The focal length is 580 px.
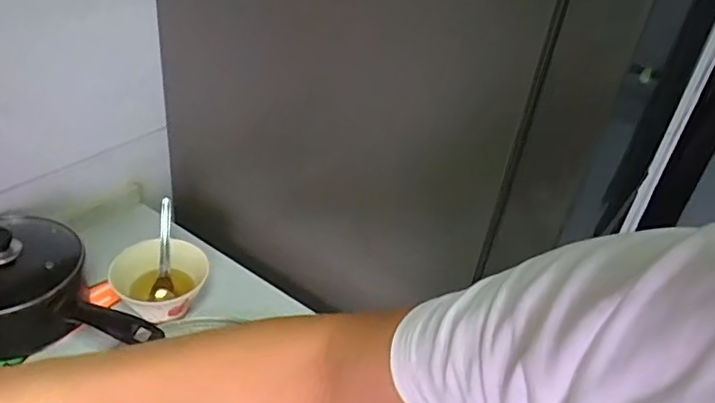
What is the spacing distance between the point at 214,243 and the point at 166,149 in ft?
0.59

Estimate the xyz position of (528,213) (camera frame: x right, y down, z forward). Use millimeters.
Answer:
(345, 25, 1167)

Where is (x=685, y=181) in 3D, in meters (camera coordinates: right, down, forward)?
(0.792, -0.049, 1.401)

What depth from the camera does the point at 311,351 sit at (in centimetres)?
38.7

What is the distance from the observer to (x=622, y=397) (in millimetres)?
219

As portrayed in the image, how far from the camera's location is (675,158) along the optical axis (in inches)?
53.96

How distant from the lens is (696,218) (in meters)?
1.42

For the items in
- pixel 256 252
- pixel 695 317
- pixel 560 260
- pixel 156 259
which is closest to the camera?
pixel 695 317

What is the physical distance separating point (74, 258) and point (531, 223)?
0.86m

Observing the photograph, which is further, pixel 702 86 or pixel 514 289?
pixel 702 86

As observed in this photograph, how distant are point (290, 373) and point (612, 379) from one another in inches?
8.60

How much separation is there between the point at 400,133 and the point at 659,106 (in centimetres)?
78.5

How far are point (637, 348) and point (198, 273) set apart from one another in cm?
68.3

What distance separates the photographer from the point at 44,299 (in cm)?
67.7

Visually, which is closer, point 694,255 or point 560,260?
point 694,255

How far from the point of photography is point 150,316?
77.3 cm

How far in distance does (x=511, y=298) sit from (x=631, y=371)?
67 mm

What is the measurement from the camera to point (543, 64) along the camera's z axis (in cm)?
53.0

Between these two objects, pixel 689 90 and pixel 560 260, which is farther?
pixel 689 90

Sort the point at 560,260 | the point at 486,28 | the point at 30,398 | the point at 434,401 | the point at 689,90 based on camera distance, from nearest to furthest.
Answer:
the point at 560,260 < the point at 434,401 < the point at 30,398 < the point at 486,28 < the point at 689,90

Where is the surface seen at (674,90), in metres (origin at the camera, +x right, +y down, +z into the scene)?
(0.679, -0.237, 1.243)

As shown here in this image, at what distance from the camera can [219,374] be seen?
38.4 centimetres

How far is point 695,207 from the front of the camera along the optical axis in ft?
4.60
